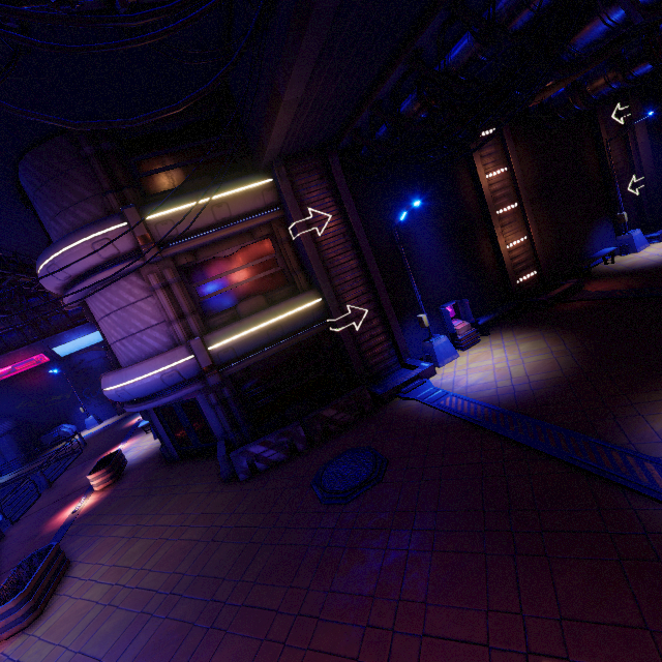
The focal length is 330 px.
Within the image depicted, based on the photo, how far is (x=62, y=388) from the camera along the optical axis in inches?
1184

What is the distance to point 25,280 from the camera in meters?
15.8

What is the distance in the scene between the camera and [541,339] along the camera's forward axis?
11883 mm

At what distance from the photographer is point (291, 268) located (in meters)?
13.3

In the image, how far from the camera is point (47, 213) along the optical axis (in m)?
11.5

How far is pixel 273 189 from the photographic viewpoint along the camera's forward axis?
12.0 meters

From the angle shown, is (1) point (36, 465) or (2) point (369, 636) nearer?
(2) point (369, 636)

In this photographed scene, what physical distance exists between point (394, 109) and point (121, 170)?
9075 millimetres

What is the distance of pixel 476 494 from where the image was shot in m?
6.62

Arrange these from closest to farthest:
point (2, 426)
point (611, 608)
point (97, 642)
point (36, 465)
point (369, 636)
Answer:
point (611, 608)
point (369, 636)
point (97, 642)
point (36, 465)
point (2, 426)

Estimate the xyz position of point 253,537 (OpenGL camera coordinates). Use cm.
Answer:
(-186, -499, -800)

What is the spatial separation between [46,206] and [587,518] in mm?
16910

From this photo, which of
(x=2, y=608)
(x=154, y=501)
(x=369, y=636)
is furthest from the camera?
(x=154, y=501)

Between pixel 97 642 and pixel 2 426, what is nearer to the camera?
pixel 97 642

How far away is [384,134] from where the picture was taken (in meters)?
11.2

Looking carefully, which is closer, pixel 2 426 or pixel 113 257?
pixel 113 257

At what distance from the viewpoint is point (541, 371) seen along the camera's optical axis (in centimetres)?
991

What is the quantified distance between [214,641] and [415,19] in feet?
41.6

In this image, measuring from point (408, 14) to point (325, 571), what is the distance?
11.2 m

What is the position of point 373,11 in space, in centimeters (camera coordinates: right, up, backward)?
(81, 602, -625)

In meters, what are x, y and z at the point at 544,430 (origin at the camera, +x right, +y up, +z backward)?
(4.81, -2.25, -7.45)

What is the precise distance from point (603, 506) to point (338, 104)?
10.9m

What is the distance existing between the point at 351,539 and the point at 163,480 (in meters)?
9.65
